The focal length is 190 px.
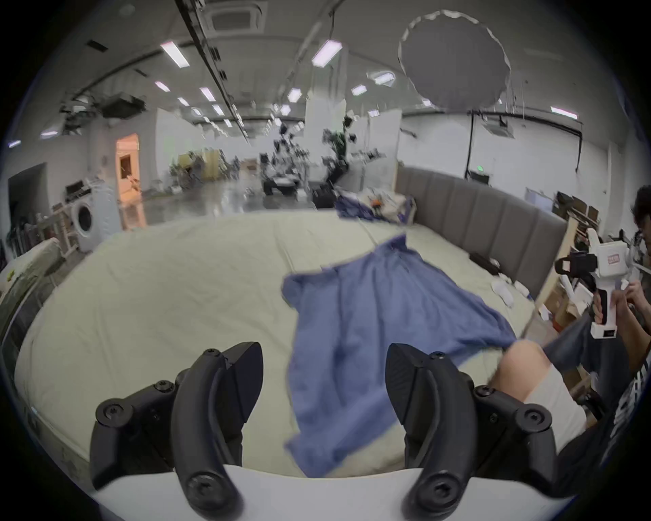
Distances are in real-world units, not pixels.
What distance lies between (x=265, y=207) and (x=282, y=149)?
1.474 m

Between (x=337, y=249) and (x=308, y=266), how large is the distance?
6.44 inches

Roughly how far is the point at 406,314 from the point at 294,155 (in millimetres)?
4212

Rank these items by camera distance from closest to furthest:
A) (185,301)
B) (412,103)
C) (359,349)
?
(359,349) < (185,301) < (412,103)

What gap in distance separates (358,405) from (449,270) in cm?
61.0

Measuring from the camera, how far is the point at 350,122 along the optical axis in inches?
93.81

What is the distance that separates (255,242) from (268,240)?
0.170 ft

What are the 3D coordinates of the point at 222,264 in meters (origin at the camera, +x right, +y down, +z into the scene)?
(-0.320, 0.009, 0.546)

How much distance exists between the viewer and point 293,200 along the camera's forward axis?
12.168 feet

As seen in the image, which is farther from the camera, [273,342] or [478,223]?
[478,223]

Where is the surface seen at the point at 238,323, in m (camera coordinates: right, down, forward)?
(-0.180, 0.128, 0.358)

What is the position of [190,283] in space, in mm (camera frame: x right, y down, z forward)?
(-373, 62, 445)

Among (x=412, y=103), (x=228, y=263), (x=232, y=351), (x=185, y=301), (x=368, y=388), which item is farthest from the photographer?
(x=412, y=103)

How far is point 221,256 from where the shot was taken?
58.9 centimetres

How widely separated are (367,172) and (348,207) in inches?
104.80

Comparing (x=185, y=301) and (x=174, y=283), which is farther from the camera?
(x=174, y=283)

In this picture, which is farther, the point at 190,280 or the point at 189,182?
the point at 189,182

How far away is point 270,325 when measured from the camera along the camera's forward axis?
0.366 m

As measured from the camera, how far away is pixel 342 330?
0.359 meters

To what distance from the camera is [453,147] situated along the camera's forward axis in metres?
5.790

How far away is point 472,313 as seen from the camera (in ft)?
1.351

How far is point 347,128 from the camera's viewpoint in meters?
2.423

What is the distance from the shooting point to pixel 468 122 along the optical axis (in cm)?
472.0
